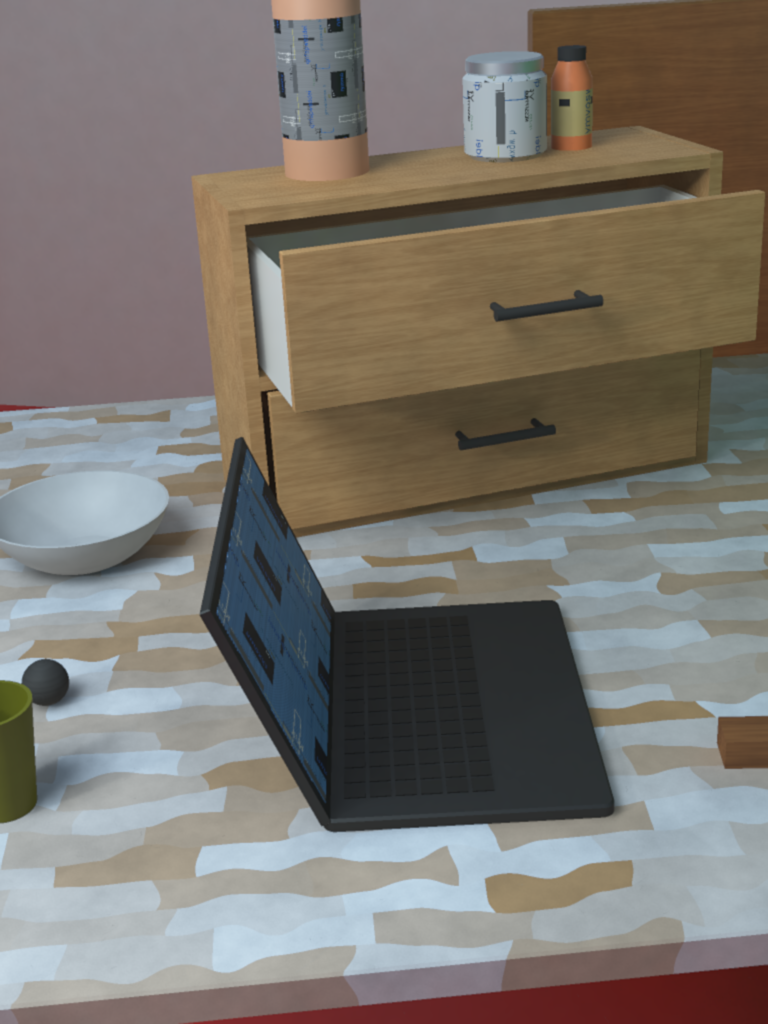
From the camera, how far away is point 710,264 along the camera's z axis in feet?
4.406

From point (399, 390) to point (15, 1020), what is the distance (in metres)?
0.654

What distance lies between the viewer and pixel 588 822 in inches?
39.36

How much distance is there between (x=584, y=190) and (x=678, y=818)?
2.779 ft

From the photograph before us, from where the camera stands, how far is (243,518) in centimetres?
109.7

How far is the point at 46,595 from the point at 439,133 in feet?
9.036

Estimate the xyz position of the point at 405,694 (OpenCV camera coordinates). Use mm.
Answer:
(18, 151, 1143)

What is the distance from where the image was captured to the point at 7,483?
1626 millimetres

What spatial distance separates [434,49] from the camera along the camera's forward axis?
12.256 ft

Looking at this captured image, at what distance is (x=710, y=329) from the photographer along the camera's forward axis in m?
1.372

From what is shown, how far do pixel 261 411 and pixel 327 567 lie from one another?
0.557 ft

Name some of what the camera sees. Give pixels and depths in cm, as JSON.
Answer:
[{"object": "ball", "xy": [46, 681], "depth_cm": 115.7}, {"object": "laptop", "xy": [398, 688], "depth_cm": 115.2}]

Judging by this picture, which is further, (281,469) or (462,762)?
(281,469)

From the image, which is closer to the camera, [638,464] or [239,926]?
[239,926]

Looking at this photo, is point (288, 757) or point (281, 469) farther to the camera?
point (281, 469)

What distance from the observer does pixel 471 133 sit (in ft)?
4.732

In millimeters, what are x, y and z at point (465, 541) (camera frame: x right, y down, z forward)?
(84, 30, 1425)

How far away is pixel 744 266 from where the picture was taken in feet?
4.448
